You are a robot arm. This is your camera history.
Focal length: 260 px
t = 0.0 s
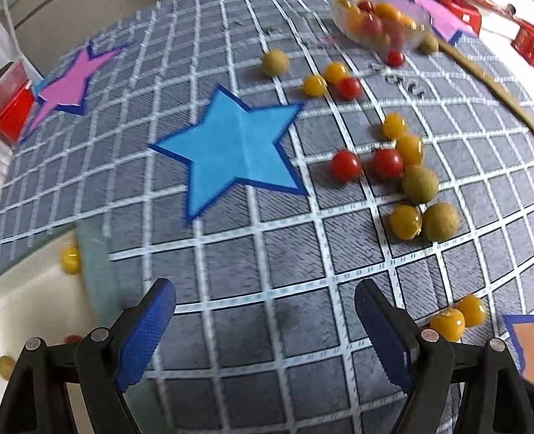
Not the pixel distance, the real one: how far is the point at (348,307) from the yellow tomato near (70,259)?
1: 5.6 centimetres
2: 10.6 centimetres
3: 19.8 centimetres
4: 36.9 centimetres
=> 3
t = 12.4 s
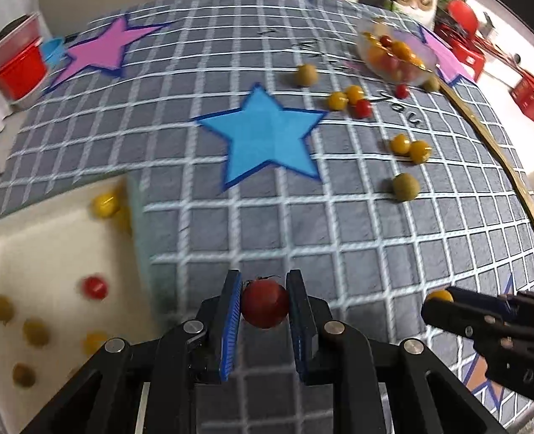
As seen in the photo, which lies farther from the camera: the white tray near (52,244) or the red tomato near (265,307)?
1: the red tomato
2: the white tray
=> 2
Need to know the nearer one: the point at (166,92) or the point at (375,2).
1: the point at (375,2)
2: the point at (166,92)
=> 2
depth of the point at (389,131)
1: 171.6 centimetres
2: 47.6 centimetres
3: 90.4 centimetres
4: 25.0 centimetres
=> 4
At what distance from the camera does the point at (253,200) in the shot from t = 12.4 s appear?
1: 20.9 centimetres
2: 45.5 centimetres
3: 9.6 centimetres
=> 1
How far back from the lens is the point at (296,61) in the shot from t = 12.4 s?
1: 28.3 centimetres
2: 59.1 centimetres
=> 1
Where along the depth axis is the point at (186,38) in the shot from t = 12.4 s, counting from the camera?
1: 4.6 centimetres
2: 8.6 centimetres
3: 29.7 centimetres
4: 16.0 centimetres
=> 3
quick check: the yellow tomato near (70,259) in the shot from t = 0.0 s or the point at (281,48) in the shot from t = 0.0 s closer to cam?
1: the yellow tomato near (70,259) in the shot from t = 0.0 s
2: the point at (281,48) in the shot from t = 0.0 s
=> 1
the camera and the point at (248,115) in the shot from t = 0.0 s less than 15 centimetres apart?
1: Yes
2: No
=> 2
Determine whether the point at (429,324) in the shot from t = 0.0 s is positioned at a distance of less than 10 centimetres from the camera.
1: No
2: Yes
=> 1
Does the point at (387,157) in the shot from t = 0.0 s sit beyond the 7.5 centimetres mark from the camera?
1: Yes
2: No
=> 1
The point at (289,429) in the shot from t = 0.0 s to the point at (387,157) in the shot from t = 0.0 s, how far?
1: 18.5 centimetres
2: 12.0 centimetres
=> 1
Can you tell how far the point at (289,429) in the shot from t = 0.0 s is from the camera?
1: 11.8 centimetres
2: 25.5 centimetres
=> 1
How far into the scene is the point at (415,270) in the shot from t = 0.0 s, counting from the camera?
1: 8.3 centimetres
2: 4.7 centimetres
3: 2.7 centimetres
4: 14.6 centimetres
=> 4
